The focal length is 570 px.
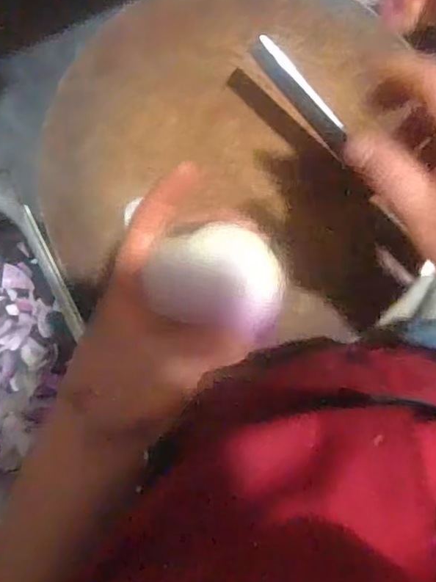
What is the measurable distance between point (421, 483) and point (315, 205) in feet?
1.21

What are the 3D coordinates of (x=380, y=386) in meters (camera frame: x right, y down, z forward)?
(0.115, 0.066, 0.422)

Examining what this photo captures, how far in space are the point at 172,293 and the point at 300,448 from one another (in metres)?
0.12

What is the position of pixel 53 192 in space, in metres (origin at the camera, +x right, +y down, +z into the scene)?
(-0.179, -0.107, 0.604)

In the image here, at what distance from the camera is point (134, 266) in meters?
0.32

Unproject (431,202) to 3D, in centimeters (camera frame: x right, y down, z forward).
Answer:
(11.6, -4.9, 31.7)

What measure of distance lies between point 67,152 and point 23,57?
0.17m

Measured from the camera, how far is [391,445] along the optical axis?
320mm

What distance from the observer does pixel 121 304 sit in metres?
0.33

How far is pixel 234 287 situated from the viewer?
302 millimetres

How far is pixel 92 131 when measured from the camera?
0.59 m

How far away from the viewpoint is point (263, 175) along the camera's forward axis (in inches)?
23.27

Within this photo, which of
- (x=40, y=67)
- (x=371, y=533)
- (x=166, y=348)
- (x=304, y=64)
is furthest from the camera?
(x=40, y=67)

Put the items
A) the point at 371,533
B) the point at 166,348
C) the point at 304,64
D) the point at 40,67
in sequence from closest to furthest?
the point at 371,533 < the point at 166,348 < the point at 304,64 < the point at 40,67

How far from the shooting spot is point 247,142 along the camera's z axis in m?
0.59

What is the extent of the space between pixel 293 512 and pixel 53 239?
40.7 centimetres

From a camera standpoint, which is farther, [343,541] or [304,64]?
[304,64]

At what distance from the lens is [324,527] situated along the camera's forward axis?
0.30 m

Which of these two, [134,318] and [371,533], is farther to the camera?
[134,318]

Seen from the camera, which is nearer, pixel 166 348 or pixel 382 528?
pixel 382 528

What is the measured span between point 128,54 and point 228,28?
0.11 meters

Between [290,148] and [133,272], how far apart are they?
326 millimetres

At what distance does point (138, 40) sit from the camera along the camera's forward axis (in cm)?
58.6
